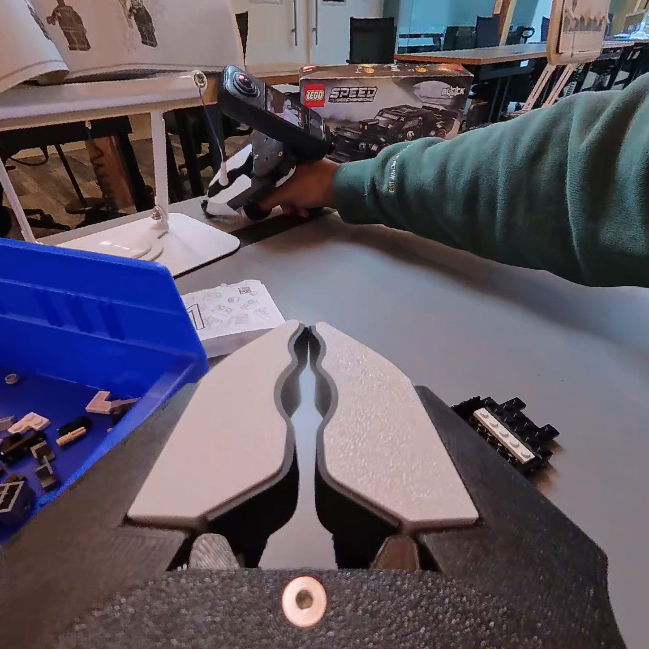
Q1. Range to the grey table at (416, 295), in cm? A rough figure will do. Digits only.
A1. 35

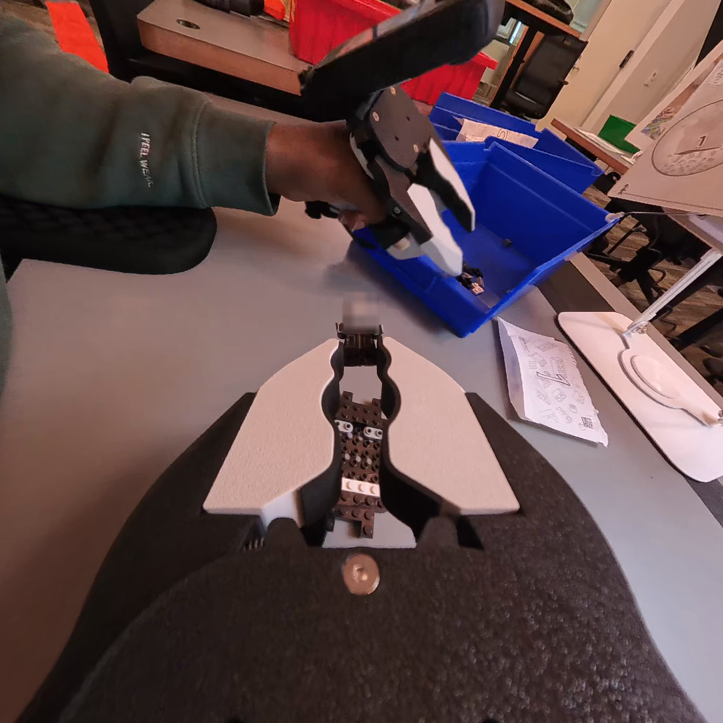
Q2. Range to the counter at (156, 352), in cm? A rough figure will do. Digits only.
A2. 22

